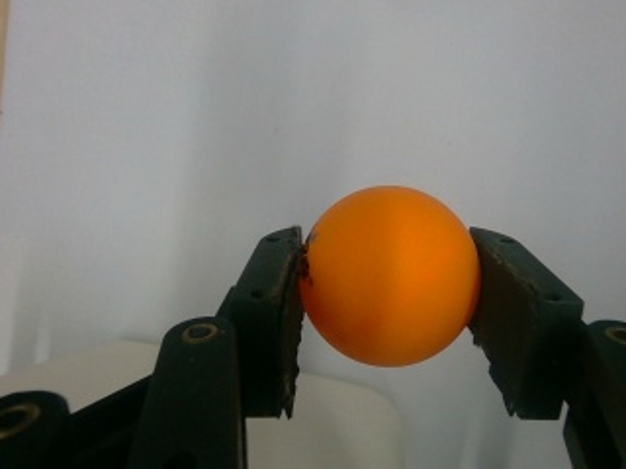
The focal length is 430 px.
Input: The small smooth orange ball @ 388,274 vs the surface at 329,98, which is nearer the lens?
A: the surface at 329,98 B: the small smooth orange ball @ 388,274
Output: B: the small smooth orange ball @ 388,274
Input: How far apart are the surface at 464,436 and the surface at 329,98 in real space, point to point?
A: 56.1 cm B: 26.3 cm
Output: B: 26.3 cm
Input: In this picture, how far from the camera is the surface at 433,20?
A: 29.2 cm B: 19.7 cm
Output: A: 29.2 cm
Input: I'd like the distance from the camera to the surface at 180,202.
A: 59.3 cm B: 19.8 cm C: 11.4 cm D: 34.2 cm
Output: D: 34.2 cm
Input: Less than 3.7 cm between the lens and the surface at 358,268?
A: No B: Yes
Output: A: No
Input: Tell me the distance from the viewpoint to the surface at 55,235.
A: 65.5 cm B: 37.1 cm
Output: B: 37.1 cm
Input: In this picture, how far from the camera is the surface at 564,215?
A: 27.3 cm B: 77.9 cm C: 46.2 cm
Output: A: 27.3 cm
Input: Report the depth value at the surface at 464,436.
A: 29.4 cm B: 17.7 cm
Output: A: 29.4 cm
